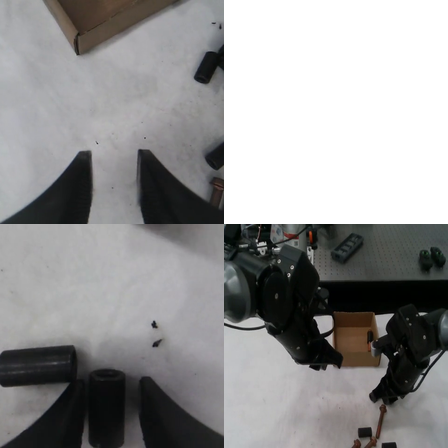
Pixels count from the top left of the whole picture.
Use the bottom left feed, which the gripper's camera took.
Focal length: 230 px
Which is farther out, the surface at 184,430 or the surface at 125,388?
Options: the surface at 184,430 | the surface at 125,388
the surface at 125,388
how far is it the upright-looking black sleeve at 106,405 to the surface at 152,372
Options: 5.4 centimeters | 1.7 centimeters | 3.0 centimeters | 1.0 centimeters
3.0 centimeters
What depth does the camera see the surface at 151,311 at?
Options: 23.8 centimeters | 11.7 centimeters
11.7 centimeters
